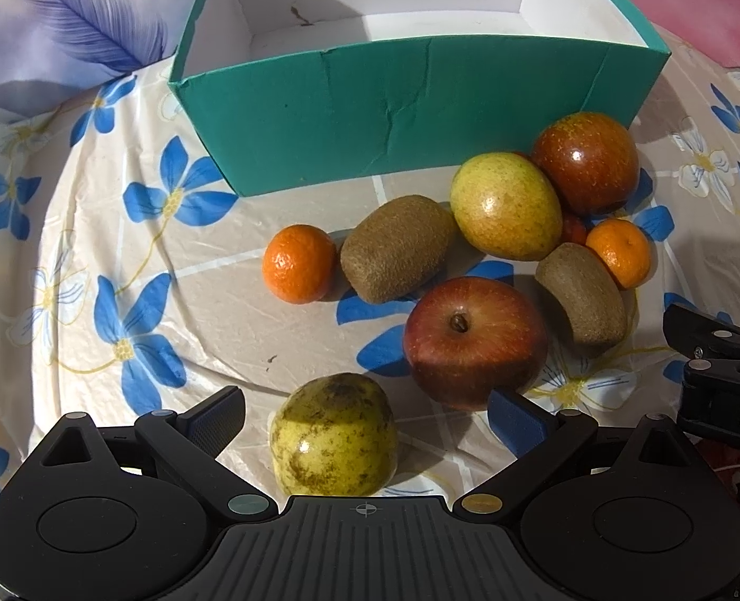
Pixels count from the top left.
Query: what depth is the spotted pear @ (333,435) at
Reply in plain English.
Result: The depth is 153 mm.
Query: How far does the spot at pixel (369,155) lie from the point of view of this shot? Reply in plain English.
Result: I'd say 232 mm.
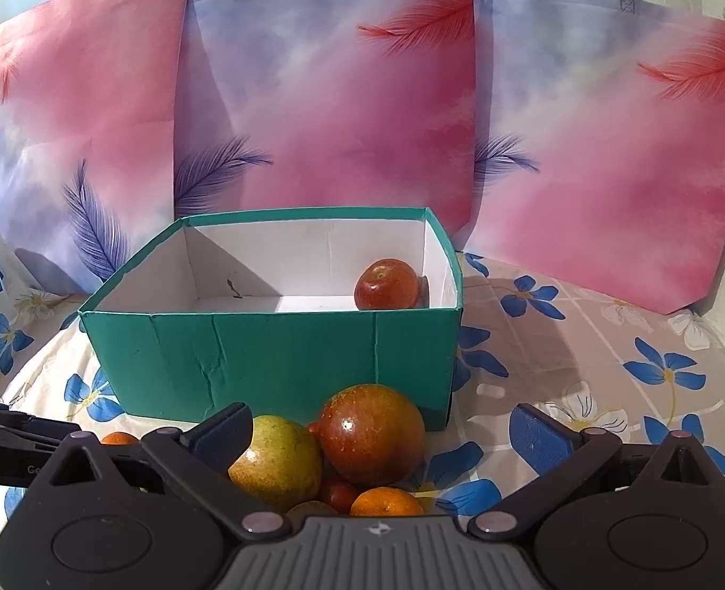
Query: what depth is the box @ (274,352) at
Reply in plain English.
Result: The depth is 252 mm.
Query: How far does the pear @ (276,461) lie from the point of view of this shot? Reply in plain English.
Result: I'd say 213 mm.
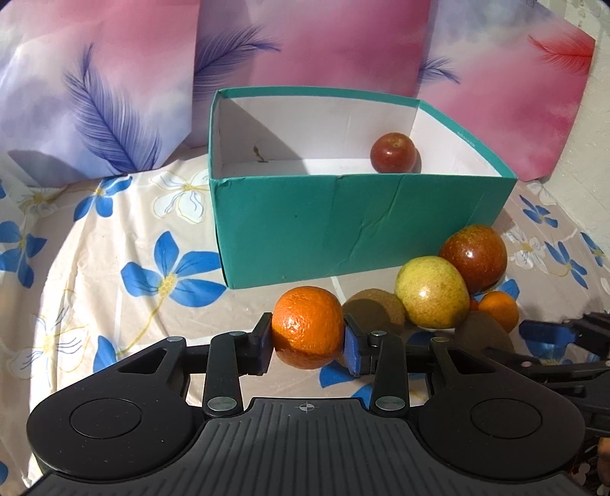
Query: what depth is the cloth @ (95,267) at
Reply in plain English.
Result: The depth is 231 mm.
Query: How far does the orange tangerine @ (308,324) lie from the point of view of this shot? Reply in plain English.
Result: I'd say 119 mm.
